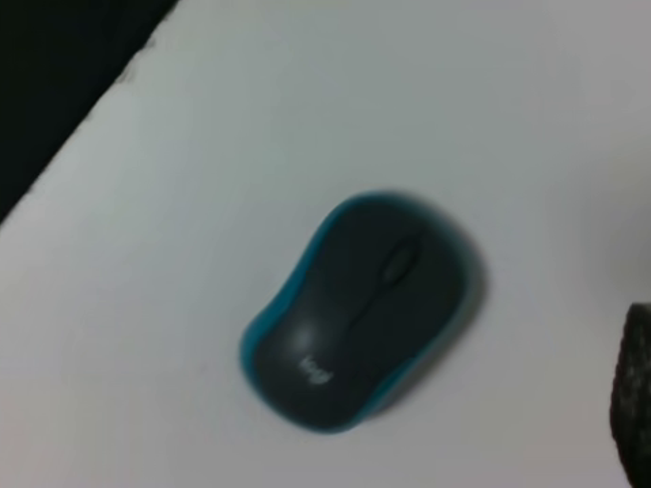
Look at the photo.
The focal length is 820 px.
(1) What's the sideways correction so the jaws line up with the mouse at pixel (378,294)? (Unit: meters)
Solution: 0.038 meters right
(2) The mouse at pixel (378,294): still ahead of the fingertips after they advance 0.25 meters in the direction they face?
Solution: No
